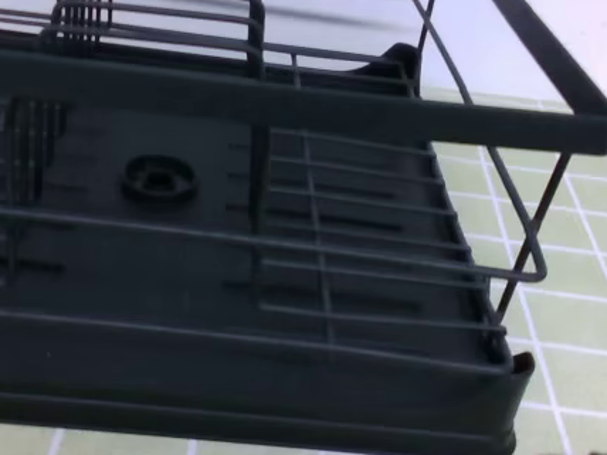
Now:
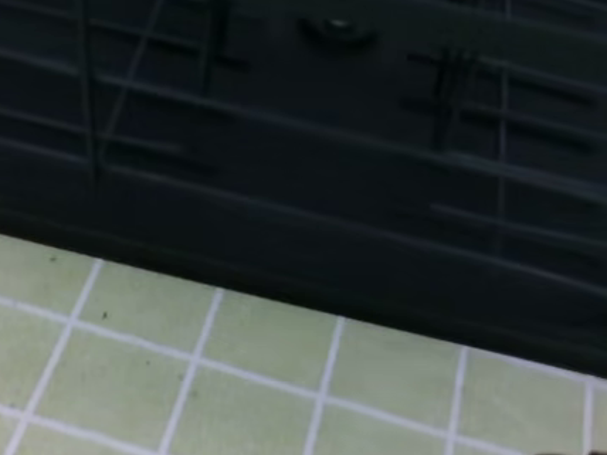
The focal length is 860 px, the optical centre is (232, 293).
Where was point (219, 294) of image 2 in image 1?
[59, 434]
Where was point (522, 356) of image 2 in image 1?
[380, 452]
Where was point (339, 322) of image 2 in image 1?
[191, 445]
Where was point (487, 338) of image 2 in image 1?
[341, 436]
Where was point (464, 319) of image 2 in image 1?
[314, 419]
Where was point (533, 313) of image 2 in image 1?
[379, 401]
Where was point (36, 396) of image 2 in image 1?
out of view
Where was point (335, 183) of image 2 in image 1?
[168, 311]
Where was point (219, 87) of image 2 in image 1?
[44, 244]
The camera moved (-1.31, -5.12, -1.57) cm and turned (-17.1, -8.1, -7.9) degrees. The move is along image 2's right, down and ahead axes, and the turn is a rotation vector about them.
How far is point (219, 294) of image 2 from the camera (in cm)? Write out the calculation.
Match in image 1: (59, 434)
Lens distortion: small
Corrected for the turn = (59, 434) rotated by (17.1, 8.1, 7.9) degrees = (184, 159)
Parallax in y = 159 - 294 = -135 px
Pixels from centre = 159 - 293 = -134 px
Depth = (focal length * move down - pixels from centre * move ahead) / parallax = (860 * (-5.12) - (-134) * (-1.57)) / (-135) = (-4403.2 - 210.38) / (-135) = -4613.58 / (-135) = 34.2 cm
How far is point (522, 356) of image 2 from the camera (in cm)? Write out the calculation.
Match in image 1: (380, 452)
Lens distortion: small
Corrected for the turn = (380, 452) rotated by (17.1, 8.1, 7.9) degrees = (500, 222)
Parallax in y = 222 - 356 = -134 px
Pixels from centre = 222 - 293 = -71 px
Depth = (focal length * move down - pixels from centre * move ahead) / parallax = (860 * (-5.12) - (-71) * (-1.57)) / (-134) = (-4403.2 - 111.47) / (-134) = -4514.67 / (-134) = 33.7 cm
